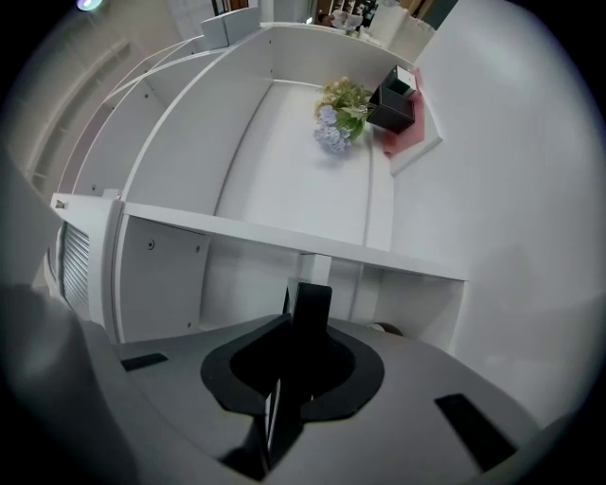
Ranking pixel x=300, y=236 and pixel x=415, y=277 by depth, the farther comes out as pixel x=415, y=277.
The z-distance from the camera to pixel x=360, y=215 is 0.392 m.
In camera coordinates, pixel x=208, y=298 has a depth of 0.332 m.
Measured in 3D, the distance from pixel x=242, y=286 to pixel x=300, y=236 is 0.292 m.
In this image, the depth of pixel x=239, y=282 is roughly 0.345 m.
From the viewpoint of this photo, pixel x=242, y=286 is 0.345 m away.
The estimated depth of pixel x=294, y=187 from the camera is 0.386 m.
